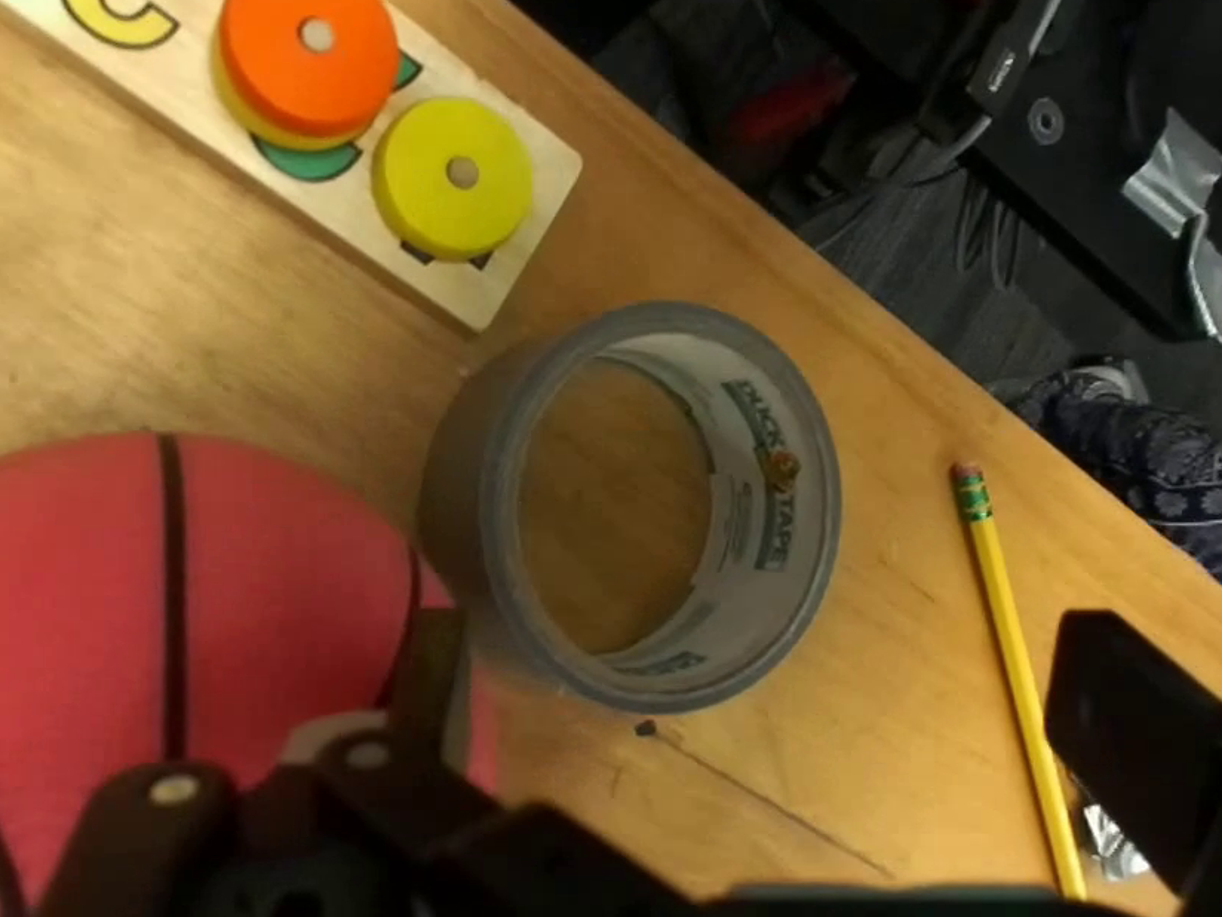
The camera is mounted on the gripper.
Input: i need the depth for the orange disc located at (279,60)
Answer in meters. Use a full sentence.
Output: Seen from the camera, the orange disc located at (279,60) lies at a depth of 0.222m.
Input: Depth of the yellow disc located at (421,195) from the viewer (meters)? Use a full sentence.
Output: Measured from the camera, the yellow disc located at (421,195) is 0.244m away.
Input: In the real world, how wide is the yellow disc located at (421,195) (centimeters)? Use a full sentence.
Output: The real width of the yellow disc located at (421,195) is roughly 3.6cm.
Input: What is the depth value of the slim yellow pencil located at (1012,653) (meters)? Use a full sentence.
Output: From where the picture was taken, the slim yellow pencil located at (1012,653) is about 0.332m away.
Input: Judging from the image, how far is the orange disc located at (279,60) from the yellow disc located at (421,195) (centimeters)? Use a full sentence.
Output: The actual distance between the orange disc located at (279,60) and the yellow disc located at (421,195) is close to 4.0cm.
